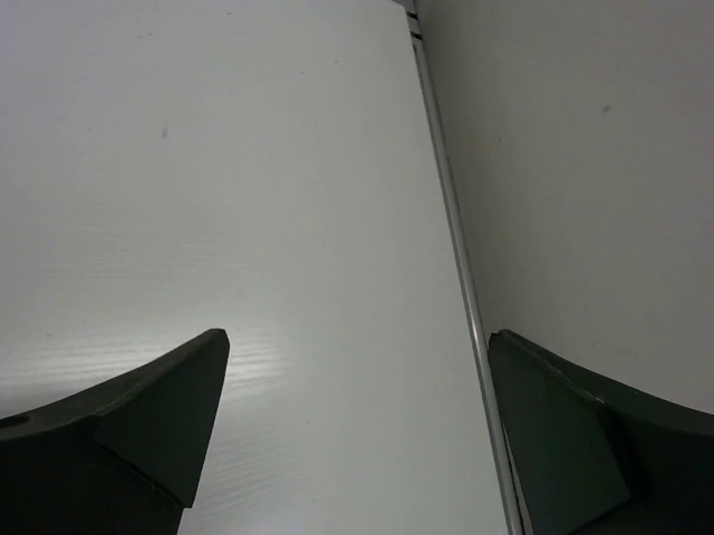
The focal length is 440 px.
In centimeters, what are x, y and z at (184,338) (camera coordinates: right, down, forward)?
(-11.7, 4.2, 28.4)

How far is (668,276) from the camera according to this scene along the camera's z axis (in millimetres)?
360

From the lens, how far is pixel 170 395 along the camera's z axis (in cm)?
10.3

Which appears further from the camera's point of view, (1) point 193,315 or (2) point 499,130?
(2) point 499,130

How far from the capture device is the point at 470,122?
0.537 metres

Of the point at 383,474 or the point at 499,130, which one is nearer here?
the point at 383,474

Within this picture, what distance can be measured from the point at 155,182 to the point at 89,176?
1.53 inches

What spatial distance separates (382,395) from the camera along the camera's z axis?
0.359m

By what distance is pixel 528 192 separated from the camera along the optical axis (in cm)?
47.0

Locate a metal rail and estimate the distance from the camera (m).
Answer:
(452,222), 0.475 m

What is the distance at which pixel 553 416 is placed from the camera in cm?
9.8

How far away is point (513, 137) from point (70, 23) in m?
0.412

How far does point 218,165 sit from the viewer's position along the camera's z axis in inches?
12.89

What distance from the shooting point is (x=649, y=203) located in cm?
37.2

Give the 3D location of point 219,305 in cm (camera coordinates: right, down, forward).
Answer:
(-10.0, 2.3, 30.2)

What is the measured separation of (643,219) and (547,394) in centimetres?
34.8

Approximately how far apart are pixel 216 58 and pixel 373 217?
0.183 metres

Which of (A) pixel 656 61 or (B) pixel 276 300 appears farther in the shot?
(A) pixel 656 61
